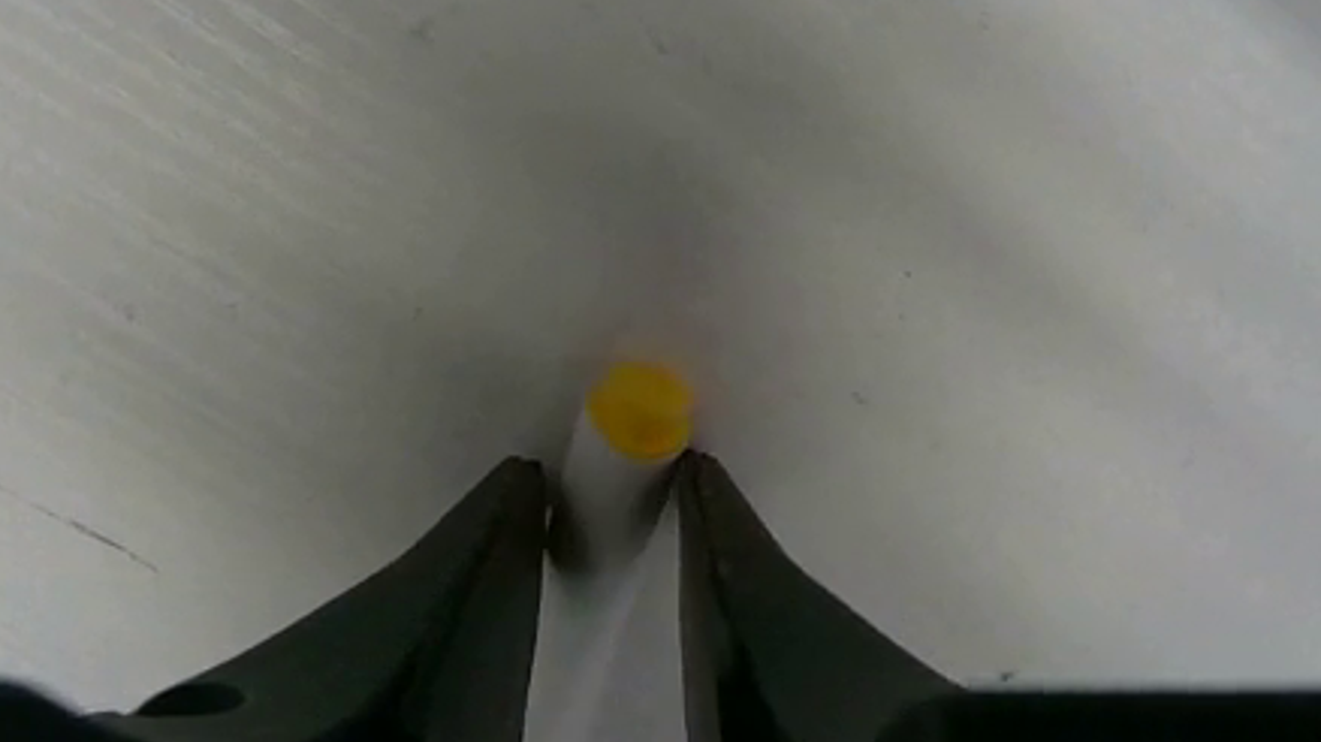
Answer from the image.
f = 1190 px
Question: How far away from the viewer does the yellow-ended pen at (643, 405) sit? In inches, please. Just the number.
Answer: 5.5

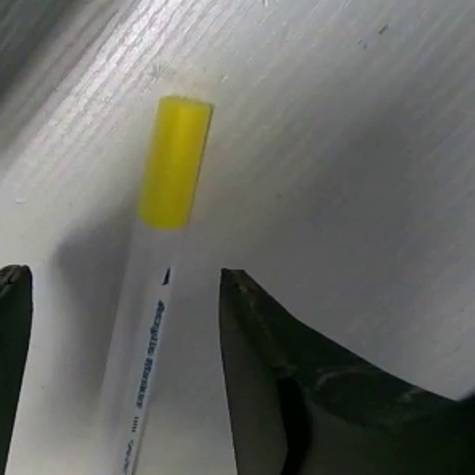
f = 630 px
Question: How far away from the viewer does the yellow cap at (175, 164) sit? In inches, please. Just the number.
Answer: 6.0

